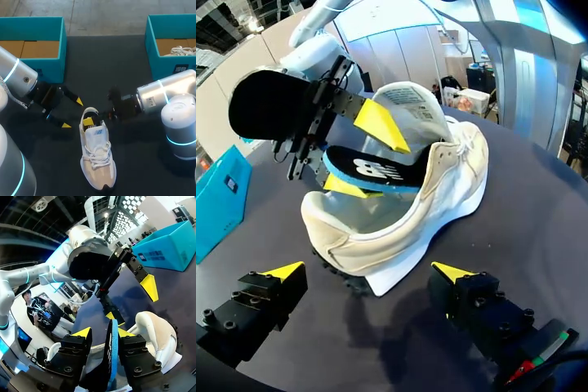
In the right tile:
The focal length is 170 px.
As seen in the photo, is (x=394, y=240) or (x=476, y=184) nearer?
(x=394, y=240)

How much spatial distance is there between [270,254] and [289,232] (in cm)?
5.7

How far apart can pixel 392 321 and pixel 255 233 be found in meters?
0.322

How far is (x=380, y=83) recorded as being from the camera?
1.989 meters

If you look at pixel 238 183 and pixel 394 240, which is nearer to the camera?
pixel 394 240

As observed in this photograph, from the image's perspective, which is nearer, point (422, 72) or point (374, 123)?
point (374, 123)

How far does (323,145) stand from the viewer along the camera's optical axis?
0.513 feet

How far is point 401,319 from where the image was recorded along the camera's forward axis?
0.479ft

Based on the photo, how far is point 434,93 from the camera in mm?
2275

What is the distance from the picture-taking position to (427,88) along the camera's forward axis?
237.2 centimetres

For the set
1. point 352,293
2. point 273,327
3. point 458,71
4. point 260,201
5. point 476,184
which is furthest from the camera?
point 458,71

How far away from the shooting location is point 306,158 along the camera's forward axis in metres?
0.152

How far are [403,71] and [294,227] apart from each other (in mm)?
2582

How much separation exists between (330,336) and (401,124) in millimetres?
247

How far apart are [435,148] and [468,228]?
12.2 cm

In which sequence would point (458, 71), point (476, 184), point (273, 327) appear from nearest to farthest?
point (273, 327)
point (476, 184)
point (458, 71)

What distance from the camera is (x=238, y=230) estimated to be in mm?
298

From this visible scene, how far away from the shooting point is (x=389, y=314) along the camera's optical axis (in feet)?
0.501

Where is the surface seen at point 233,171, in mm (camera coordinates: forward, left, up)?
(366, 491, 82)

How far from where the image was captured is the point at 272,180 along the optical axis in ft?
1.315

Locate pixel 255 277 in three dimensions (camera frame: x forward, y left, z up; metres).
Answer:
(0.059, 0.067, -0.042)

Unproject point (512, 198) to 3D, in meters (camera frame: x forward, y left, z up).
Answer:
(0.208, -0.178, -0.002)

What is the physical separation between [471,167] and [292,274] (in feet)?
0.669
